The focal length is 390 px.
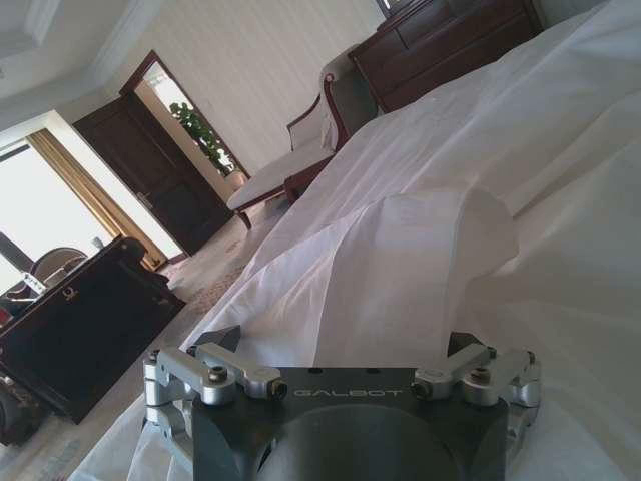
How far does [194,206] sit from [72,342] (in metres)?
2.332

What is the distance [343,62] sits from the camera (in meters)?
2.760

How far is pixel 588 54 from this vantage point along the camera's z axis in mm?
339

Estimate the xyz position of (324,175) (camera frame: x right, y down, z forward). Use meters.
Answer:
(0.024, -0.221, 1.296)

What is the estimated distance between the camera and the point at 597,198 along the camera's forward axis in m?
0.219

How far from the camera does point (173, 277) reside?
4331mm

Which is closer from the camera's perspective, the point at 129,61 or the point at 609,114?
the point at 609,114

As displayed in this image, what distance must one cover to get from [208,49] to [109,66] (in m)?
1.400

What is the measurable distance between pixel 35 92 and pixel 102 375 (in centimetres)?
304.8

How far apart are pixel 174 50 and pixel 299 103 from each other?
4.601 feet

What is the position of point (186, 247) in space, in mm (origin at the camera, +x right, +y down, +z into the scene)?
(-1557, 48, 4705)

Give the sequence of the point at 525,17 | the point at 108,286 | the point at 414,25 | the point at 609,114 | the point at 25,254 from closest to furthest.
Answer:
1. the point at 609,114
2. the point at 525,17
3. the point at 414,25
4. the point at 108,286
5. the point at 25,254

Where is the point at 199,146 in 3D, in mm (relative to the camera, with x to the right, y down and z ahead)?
(-1484, -1222, 4977)

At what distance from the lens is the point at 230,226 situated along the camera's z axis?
462.2 centimetres

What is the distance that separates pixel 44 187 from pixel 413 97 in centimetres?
439.3

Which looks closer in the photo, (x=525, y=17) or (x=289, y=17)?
(x=525, y=17)

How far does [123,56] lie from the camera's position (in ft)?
13.656

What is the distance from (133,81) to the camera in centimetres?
435.0

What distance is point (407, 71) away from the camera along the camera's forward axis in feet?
8.837

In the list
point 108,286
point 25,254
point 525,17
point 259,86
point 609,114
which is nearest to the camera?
point 609,114

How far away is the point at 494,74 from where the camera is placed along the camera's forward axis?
1095mm

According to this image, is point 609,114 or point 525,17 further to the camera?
point 525,17

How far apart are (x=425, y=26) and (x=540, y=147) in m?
2.617
